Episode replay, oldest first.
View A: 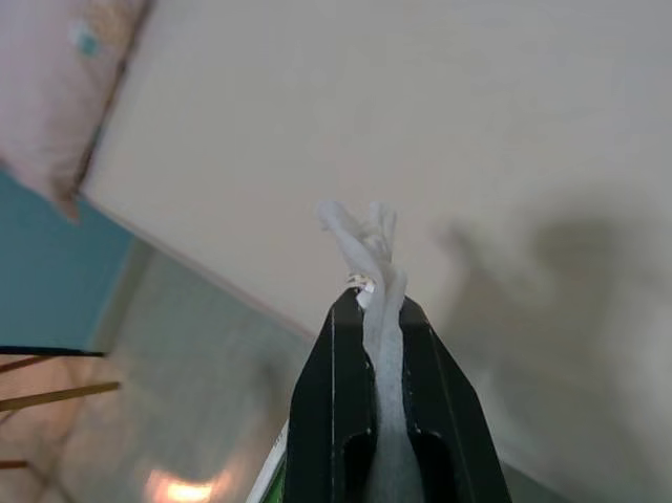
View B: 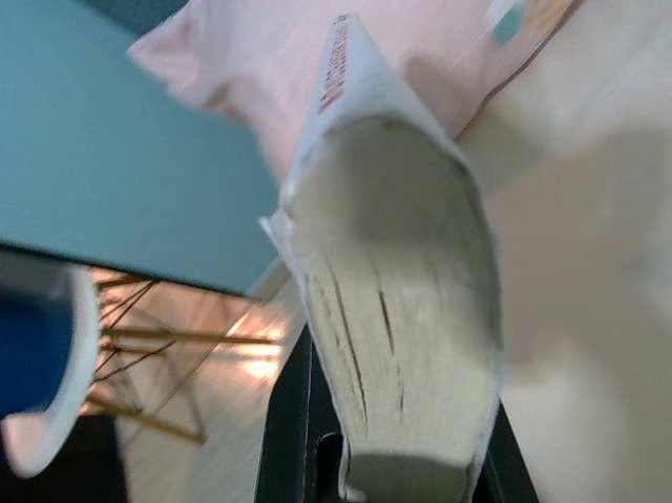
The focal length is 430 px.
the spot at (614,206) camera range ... 8.2 in
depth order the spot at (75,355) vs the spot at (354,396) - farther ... the spot at (75,355)
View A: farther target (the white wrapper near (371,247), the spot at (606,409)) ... the spot at (606,409)
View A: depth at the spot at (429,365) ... 3.0 in
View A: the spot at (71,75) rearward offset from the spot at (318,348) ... 20.0 in
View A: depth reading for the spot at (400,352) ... 3.1 in
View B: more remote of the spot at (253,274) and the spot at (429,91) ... the spot at (253,274)
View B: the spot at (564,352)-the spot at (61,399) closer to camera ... the spot at (564,352)
